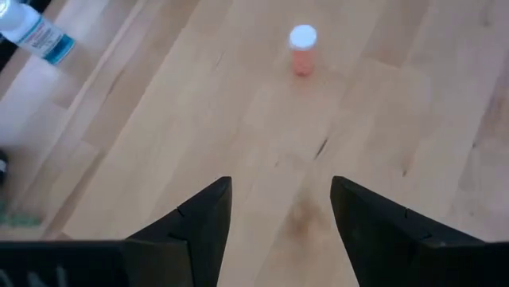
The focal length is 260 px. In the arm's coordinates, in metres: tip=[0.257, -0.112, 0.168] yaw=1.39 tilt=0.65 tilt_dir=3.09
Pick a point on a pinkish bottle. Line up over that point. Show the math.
Pinkish bottle: at (302, 49)
Where the gripper would land: (282, 210)
Error right in the image ≈ 0.025 m
Error up in the image ≈ 0.153 m
Image right, in the arm's axes = (cos(yaw), sin(yaw)) = (cos(1.39), sin(1.39)) = (0.180, 0.984)
Image up, in the arm's axes = (-sin(yaw), cos(yaw)) = (-0.984, 0.180)
Move = error right · image right + error up · image up = 0.025 · (0.180, 0.984) + 0.153 · (-0.984, 0.180) = (-0.146, 0.052) m
Target = tip + move = (0.257, -0.112) + (-0.146, 0.052) = (0.111, -0.060) m
Distance to move = √((-0.146)² + 0.052²) = 0.155 m
Lined up before the move (within 0.02 m)? 0.155 ≥ 0.02, so no
